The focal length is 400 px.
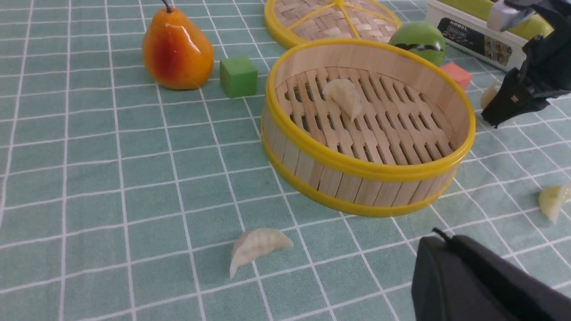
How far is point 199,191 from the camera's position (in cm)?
38.6

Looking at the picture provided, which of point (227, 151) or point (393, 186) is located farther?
point (227, 151)

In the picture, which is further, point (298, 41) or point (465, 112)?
point (298, 41)

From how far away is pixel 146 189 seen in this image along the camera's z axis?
37.9 cm

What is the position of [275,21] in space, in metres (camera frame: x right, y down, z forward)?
(-0.020, -0.211, 0.592)

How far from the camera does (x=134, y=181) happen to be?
0.384m

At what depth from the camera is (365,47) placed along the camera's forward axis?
0.497m

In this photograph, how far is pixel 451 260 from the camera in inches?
3.94

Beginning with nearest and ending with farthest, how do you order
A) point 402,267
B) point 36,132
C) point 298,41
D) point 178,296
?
1. point 178,296
2. point 402,267
3. point 36,132
4. point 298,41

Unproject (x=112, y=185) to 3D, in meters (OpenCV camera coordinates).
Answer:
(-0.164, 0.019, 0.377)

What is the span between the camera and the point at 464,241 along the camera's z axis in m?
0.110

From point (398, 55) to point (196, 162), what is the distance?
276mm

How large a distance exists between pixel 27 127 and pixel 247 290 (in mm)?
285

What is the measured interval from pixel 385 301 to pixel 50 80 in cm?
43.4

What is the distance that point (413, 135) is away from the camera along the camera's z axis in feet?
1.448

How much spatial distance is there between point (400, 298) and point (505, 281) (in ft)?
0.867

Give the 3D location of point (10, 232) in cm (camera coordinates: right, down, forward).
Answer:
(-22.7, 5.5, 33.0)

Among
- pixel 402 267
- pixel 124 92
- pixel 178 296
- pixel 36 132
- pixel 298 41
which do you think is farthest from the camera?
pixel 298 41

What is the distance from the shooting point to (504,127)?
0.540 meters

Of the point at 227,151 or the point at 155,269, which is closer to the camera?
the point at 155,269

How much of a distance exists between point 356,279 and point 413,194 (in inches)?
3.93

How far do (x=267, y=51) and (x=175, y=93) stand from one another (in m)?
0.158

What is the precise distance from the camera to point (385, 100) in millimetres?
476
